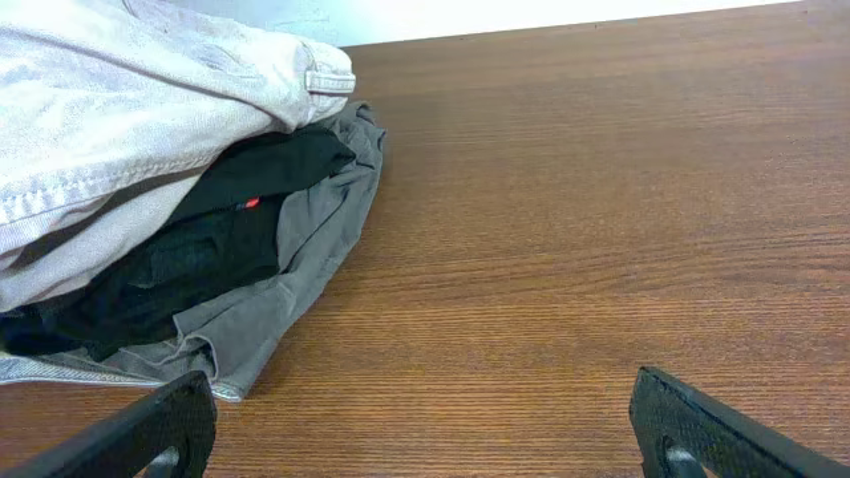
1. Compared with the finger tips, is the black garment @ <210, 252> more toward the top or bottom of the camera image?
top
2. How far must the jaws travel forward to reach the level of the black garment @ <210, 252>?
0.128 metres
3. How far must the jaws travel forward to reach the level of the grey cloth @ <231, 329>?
0.101 metres
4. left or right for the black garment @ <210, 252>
left
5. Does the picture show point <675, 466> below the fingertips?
yep
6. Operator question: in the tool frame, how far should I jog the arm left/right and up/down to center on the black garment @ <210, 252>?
0.114 metres to the left / 0.033 metres down
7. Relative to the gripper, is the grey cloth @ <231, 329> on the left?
yep
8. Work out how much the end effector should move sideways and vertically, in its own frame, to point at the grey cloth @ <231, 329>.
0.097 metres to the left / 0.062 metres down
